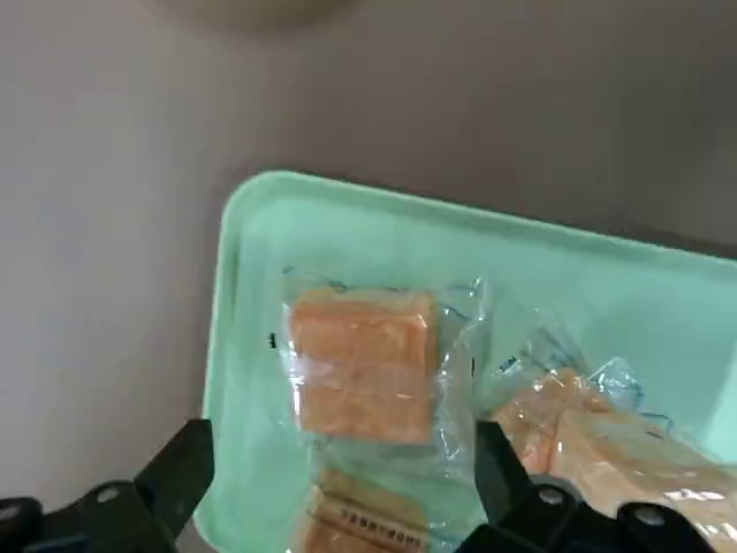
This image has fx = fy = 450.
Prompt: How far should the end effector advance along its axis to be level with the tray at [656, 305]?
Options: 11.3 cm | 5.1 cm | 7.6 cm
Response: 11.3 cm

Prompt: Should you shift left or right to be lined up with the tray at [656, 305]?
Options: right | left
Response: right

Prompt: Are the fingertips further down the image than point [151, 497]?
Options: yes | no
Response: no

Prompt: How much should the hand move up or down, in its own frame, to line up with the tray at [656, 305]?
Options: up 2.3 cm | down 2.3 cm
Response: up 2.3 cm

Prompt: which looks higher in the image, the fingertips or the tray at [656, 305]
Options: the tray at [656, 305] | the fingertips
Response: the tray at [656, 305]

